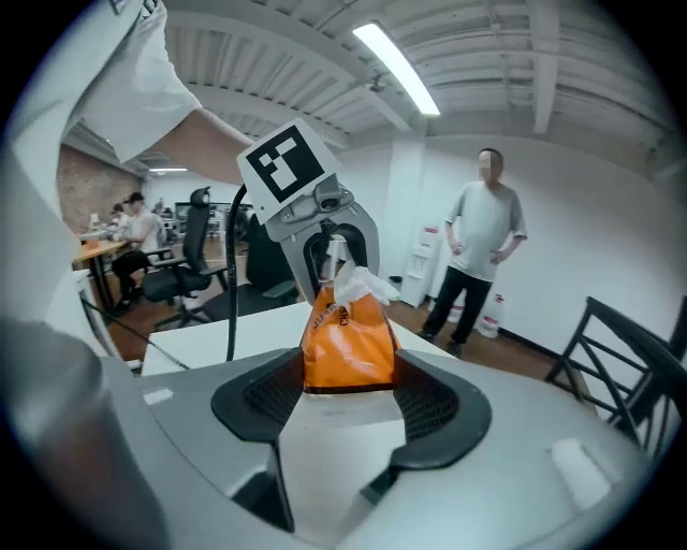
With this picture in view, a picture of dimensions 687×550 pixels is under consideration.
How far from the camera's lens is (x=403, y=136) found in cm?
227.1

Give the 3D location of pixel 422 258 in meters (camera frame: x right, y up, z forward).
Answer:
(1.079, 0.196, 2.126)

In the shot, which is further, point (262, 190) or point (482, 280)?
point (482, 280)

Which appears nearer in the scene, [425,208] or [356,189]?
[425,208]

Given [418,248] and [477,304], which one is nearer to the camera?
[477,304]

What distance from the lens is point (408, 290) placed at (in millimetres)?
2320

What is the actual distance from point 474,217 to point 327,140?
3.595 meters

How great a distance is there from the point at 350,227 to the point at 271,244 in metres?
1.024

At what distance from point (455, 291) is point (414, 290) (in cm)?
100.0

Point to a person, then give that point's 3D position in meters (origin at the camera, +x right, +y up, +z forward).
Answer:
(479,251), at (1.065, 0.163, 1.065)

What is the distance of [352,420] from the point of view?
0.210 metres

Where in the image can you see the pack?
(346, 344)

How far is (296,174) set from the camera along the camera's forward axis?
125 millimetres

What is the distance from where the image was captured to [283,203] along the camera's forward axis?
0.438ft

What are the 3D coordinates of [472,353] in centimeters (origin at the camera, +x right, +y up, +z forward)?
(142.0, -90.5, 141.1)

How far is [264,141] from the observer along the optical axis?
0.359 feet

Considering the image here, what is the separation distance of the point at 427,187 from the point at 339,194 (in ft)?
9.185

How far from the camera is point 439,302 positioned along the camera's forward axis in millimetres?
1366

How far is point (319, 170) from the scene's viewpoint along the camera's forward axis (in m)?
0.127
